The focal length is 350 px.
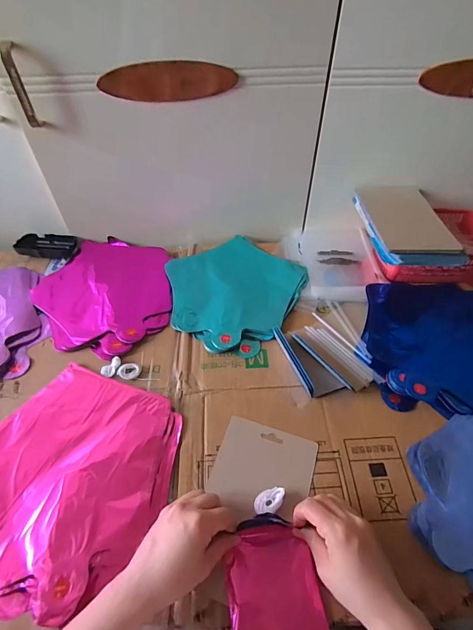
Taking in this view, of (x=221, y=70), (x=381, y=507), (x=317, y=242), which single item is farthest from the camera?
(x=317, y=242)

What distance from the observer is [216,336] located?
533 mm

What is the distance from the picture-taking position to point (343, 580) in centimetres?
31.6

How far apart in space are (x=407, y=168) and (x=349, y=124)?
140 millimetres

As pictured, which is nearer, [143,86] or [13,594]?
[13,594]

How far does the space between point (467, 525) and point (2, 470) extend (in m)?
0.522

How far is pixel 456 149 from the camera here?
25.49 inches

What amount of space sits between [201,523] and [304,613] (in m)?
0.129

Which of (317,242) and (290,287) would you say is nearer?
(290,287)

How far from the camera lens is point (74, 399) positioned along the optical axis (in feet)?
1.538

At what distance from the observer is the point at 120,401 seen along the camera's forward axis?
46.5 cm

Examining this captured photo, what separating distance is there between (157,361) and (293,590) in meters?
0.318

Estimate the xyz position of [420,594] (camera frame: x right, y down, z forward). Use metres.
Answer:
(0.185, 0.280, 0.353)

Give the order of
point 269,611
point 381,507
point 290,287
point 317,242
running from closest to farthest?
point 269,611 < point 381,507 < point 290,287 < point 317,242

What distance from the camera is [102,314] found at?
22.43 inches

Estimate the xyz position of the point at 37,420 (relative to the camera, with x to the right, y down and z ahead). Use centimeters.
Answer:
(-25.8, 13.7, 45.5)

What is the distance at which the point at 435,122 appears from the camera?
62.6 cm

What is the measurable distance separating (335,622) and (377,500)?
4.90 inches

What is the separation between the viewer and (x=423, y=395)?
0.459m

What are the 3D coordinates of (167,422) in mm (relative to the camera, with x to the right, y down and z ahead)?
(-88, 138, 449)

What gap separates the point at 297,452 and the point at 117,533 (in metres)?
0.219

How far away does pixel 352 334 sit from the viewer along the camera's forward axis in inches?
21.47

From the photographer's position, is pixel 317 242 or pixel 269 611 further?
pixel 317 242
